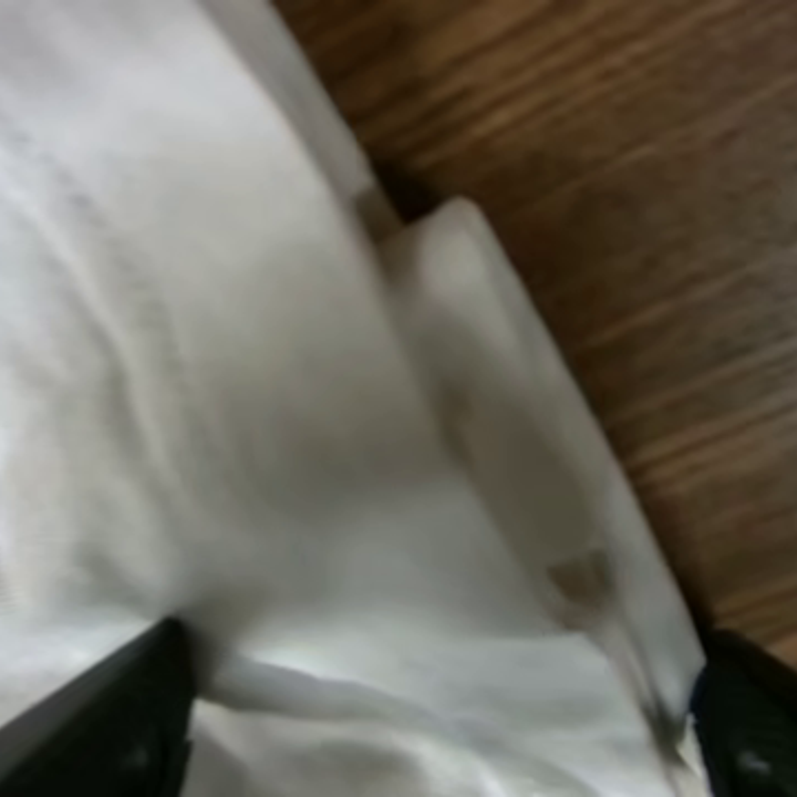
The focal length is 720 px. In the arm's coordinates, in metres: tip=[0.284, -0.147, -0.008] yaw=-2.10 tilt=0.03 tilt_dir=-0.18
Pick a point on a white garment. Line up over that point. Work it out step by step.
White garment: pixel (125, 419)
Spot straight below the gripper: (454, 660)
Error right in the picture ≈ -0.038 m
Error up in the picture ≈ 0.035 m
Picture right, in the arm's axes = (cos(yaw), sin(yaw)) = (cos(-2.10), sin(-2.10)) = (-0.505, -0.863)
Picture up, in the arm's axes = (-sin(yaw), cos(yaw)) = (0.863, -0.505)
Move = error right × picture right + error up × picture up = -0.038 × (-0.505, -0.863) + 0.035 × (0.863, -0.505) = (0.049, 0.015) m
New position = tip + move = (0.284, -0.147) + (0.049, 0.015) = (0.333, -0.132) m
Length of the move = √(0.049² + 0.015²) = 0.051 m
Lined up before moving (within 0.02 m)? 0.051 ≥ 0.02, so no
